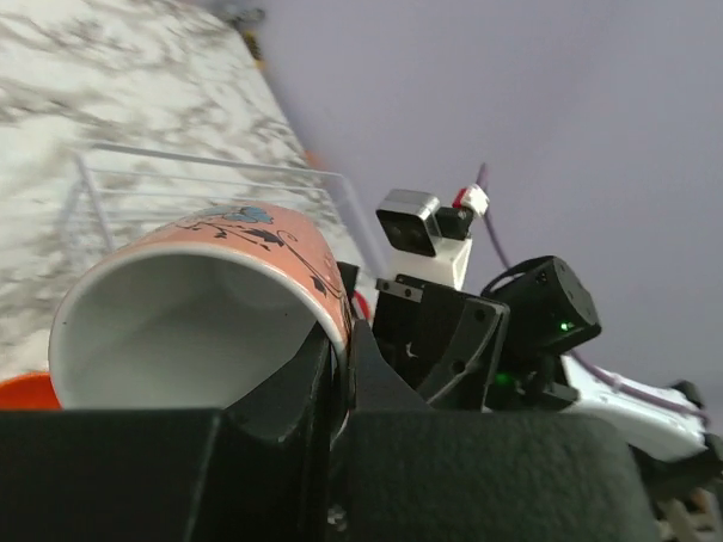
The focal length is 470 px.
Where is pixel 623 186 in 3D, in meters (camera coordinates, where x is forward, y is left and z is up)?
(0.684, -0.387, 0.125)

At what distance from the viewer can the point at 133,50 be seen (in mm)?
657

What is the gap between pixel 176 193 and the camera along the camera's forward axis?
1.982 feet

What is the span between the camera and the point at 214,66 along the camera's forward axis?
80.0cm

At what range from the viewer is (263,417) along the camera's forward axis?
75 millimetres

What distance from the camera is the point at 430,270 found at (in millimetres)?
330

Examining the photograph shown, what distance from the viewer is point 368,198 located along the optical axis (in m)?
0.875

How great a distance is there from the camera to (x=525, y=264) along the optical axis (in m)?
0.371

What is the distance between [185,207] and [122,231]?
4.09 inches

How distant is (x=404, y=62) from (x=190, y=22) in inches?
14.82

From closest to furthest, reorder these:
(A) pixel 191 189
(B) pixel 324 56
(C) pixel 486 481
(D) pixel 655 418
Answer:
(C) pixel 486 481 → (D) pixel 655 418 → (A) pixel 191 189 → (B) pixel 324 56

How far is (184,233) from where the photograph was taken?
0.123 metres

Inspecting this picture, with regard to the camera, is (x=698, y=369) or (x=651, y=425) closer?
(x=651, y=425)

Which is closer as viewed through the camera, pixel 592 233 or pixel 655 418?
pixel 655 418

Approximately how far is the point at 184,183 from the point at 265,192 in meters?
0.156

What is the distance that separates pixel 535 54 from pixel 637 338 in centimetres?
46.7

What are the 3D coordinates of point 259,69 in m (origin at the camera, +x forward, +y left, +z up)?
(0.914, 0.199, 0.395)

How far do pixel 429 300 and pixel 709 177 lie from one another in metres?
0.553

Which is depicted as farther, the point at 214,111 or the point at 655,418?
the point at 214,111

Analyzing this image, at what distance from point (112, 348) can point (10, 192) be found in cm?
39.6

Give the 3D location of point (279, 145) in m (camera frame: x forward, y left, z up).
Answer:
(0.852, 0.150, 0.229)

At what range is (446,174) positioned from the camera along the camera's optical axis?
2.630 feet

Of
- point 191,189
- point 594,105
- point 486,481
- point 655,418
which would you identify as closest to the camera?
point 486,481
